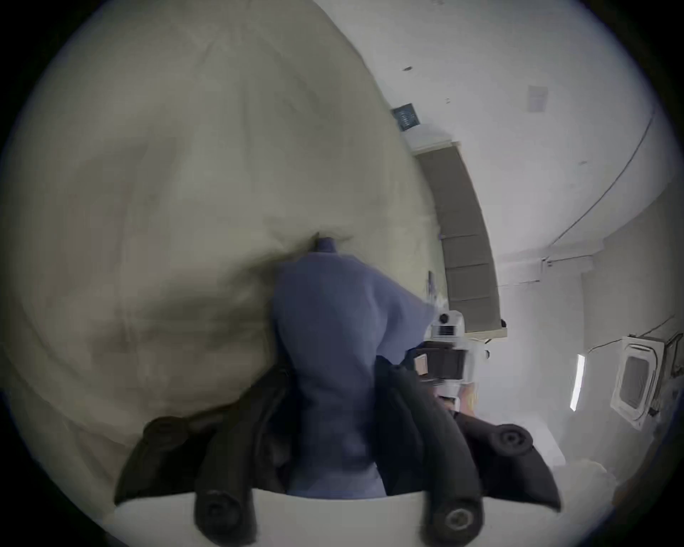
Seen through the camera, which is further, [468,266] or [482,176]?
[482,176]

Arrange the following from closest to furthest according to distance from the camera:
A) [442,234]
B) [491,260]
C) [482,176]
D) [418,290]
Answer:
[418,290] → [491,260] → [442,234] → [482,176]

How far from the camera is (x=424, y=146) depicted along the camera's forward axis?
1110 millimetres

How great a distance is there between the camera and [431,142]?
1.074 metres

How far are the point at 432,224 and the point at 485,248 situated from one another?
13.55 inches

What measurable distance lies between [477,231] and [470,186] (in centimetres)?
28.2

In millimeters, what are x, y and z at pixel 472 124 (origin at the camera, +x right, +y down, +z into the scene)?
(821, -947, 867)

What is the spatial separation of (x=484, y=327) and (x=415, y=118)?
1208mm

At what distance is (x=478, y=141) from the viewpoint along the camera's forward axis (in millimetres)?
993

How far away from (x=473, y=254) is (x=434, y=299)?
1.377 ft

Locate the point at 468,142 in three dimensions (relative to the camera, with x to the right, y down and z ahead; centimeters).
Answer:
(87.1, -91.3, 102.3)

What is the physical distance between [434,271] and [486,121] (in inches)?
43.47

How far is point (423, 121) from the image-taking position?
921mm

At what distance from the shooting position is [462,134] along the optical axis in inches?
37.87

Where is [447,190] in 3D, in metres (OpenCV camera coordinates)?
(0.594, -0.475, 0.984)

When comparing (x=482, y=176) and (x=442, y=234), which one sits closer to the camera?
(x=442, y=234)

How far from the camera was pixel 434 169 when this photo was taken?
3.409 ft

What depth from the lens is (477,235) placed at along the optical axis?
874mm

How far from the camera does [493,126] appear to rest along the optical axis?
32.65 inches

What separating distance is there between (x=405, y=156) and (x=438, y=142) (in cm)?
76.5

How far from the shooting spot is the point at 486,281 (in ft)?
2.704

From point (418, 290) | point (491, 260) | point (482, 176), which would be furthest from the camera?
point (482, 176)

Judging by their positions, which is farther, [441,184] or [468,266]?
[441,184]
